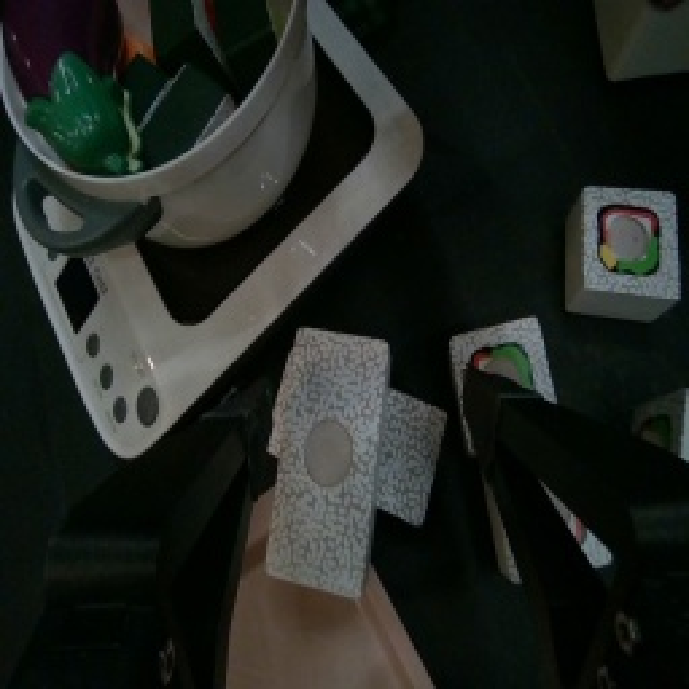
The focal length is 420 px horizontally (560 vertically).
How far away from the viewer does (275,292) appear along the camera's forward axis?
181 millimetres

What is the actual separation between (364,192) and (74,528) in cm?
14.4

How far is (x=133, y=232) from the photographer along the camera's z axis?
151 millimetres

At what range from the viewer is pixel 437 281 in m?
0.207

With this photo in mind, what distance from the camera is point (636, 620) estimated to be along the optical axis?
7.2 cm

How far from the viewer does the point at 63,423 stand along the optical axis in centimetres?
21.9

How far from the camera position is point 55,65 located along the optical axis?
5.35 inches

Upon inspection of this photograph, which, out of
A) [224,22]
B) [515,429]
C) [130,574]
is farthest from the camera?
[224,22]

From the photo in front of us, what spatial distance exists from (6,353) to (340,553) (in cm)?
21.2

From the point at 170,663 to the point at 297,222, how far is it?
0.462 ft

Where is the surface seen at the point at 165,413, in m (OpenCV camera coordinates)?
(-0.079, 0.023, 0.183)

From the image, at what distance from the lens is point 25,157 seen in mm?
153

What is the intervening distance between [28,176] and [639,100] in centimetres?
27.6

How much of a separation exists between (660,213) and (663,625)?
157mm

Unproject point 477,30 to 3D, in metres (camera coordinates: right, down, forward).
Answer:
(0.074, -0.132, 0.238)

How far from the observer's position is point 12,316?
23.9 cm

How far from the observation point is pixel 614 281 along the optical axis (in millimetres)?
175

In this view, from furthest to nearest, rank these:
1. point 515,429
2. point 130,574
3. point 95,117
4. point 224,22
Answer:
1. point 224,22
2. point 95,117
3. point 515,429
4. point 130,574

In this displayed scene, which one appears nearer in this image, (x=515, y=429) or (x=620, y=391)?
(x=515, y=429)

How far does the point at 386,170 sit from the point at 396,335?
5.7 centimetres

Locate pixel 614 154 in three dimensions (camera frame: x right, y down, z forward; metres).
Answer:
(0.134, -0.070, 0.209)

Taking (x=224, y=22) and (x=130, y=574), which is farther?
(x=224, y=22)
